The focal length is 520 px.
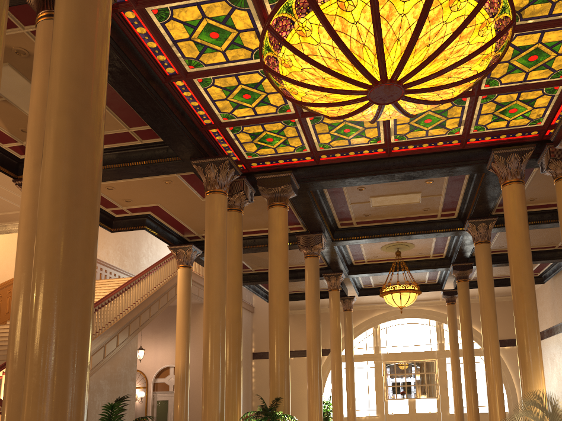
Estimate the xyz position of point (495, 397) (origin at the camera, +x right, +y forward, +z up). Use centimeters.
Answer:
(460, 1016, -390)

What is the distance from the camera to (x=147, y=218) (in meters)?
11.9

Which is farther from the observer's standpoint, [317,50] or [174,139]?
[174,139]

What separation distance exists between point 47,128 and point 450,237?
12014 millimetres

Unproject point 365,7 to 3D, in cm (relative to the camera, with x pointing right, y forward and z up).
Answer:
(82, 549, 199)

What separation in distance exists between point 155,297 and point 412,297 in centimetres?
758

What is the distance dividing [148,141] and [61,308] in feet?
19.6

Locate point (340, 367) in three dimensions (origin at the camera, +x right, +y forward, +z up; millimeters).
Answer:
(1867, 15100, -4746)

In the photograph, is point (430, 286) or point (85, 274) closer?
point (85, 274)

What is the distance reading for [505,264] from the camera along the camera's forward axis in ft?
50.7

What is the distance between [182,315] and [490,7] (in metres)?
9.39

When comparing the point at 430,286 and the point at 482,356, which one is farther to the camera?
the point at 482,356

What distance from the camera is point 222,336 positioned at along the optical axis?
25.4ft

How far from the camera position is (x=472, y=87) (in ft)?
23.3

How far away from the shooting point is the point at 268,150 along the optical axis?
9.02 metres

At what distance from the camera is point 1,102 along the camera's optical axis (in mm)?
7710

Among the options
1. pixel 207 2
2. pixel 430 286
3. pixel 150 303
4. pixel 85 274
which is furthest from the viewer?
pixel 430 286

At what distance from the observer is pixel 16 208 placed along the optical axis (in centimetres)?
1176

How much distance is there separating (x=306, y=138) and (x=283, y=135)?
1.24ft

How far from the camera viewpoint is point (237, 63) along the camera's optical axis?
22.5 ft

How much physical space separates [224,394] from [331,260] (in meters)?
7.63

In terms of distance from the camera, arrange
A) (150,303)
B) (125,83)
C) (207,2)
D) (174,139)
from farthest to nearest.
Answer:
(150,303) > (174,139) > (125,83) > (207,2)

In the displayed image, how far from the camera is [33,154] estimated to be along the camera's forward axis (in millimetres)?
4463
